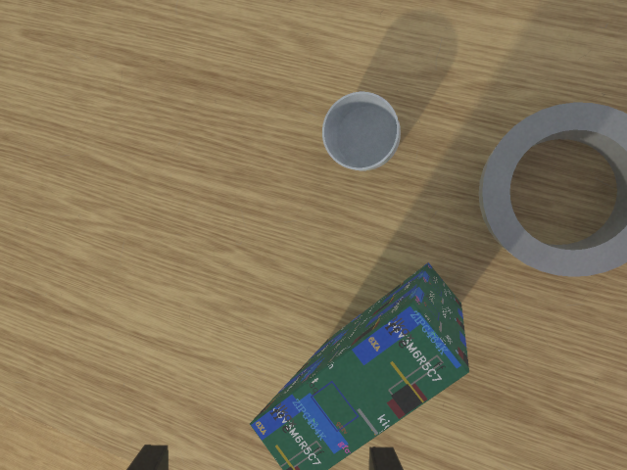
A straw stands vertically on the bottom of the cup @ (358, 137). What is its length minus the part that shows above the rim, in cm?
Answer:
3.3 cm.
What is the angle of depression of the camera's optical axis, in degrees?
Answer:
75°.
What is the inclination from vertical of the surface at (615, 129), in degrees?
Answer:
90°.
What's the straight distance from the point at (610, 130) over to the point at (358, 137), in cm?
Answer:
17.0 cm.
